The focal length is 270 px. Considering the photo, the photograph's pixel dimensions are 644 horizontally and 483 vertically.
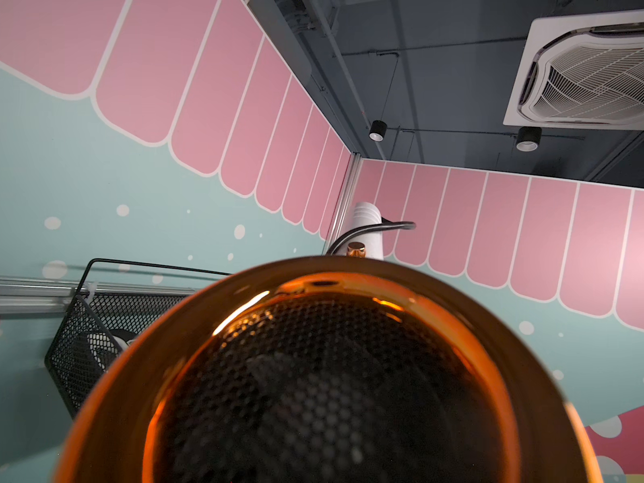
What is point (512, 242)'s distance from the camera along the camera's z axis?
0.73 meters

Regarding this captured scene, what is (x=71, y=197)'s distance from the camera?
0.34 meters

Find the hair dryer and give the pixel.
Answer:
[313, 377]

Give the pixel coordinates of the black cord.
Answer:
[375,228]

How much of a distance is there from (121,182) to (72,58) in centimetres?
14.0

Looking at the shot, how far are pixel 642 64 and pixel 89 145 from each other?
249.7 cm

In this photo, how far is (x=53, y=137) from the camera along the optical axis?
31.2 centimetres

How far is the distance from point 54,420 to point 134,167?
1.098ft

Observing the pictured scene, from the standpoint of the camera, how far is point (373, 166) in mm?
952

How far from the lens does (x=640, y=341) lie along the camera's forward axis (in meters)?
0.59

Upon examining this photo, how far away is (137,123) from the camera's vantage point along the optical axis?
38.5cm

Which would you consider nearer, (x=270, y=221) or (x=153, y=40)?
(x=153, y=40)

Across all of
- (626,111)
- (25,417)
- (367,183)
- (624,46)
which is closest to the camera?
(25,417)

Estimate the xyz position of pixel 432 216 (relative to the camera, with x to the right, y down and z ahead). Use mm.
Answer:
(343, -74, 830)

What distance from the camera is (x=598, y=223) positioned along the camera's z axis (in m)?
0.65

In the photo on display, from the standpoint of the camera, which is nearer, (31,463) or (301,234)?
(31,463)

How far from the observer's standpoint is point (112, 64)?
34.6 centimetres

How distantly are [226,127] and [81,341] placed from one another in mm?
383

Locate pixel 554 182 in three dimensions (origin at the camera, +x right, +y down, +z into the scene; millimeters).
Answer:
(624, -147, 709)
